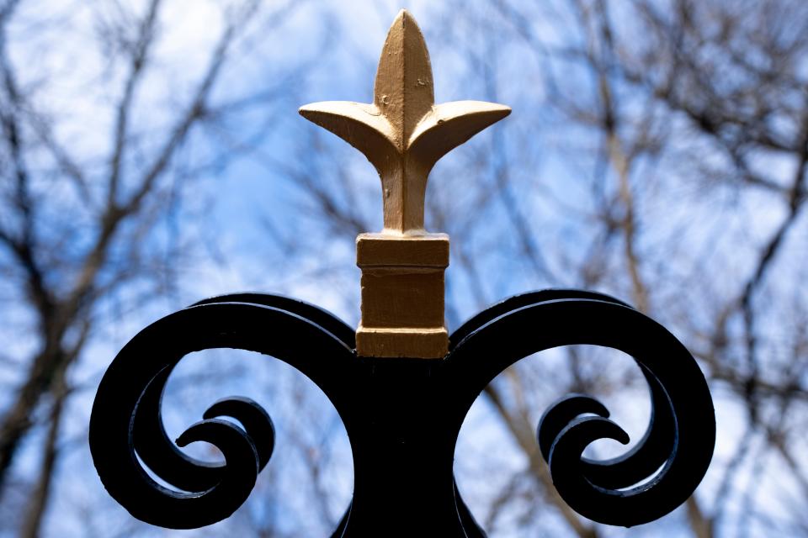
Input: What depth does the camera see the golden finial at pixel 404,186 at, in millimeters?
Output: 367 mm.
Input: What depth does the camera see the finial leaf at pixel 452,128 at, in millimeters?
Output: 368 mm.
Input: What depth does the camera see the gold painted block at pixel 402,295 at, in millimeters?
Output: 357 mm.
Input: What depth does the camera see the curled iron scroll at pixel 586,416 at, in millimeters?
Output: 368 mm.
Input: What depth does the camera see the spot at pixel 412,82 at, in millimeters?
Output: 375 mm.
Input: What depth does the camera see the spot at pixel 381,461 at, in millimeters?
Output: 363 mm.
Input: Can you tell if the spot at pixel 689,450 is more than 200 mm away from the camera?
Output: Yes.
